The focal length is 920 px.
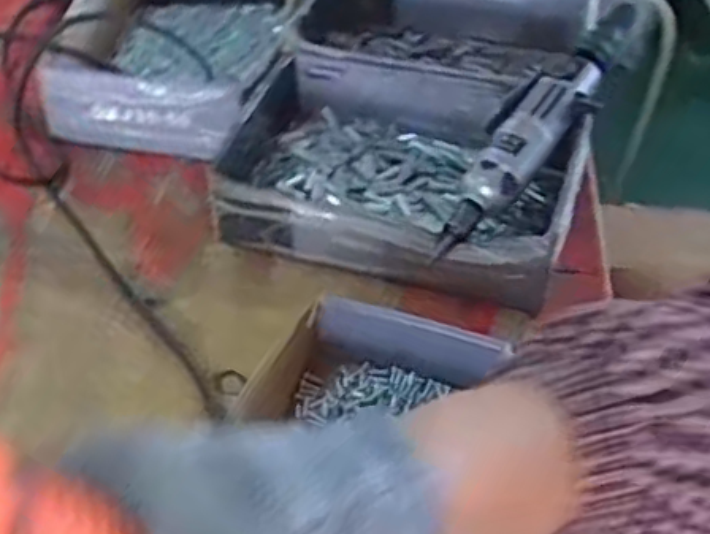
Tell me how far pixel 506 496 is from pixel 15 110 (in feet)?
2.09

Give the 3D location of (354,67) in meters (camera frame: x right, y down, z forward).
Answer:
(-0.001, -0.159, 0.747)

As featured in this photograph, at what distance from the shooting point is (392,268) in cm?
63.2

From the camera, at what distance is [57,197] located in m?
0.71

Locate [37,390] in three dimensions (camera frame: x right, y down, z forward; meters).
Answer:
(-0.202, 0.078, 0.571)

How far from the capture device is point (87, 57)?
0.76 meters

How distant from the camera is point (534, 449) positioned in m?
0.28

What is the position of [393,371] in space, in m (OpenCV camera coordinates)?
(0.024, 0.065, 0.567)

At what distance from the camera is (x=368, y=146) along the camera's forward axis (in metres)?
0.75

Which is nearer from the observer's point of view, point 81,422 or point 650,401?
point 650,401

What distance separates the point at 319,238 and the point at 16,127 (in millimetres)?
300

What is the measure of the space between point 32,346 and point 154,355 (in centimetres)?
8.6

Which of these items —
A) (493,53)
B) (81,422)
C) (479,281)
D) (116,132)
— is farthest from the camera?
(493,53)

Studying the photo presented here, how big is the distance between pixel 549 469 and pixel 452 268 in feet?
1.11

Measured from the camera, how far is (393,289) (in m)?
0.64

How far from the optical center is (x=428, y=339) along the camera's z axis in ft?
1.79

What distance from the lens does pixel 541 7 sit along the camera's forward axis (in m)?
0.84

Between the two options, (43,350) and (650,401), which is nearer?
(650,401)

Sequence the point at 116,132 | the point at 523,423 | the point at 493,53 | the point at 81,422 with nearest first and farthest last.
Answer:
the point at 523,423, the point at 81,422, the point at 116,132, the point at 493,53

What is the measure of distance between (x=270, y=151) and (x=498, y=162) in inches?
7.46

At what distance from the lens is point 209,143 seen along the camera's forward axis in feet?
2.44

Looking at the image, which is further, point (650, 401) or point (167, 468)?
point (650, 401)

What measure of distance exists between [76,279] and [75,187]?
0.10m
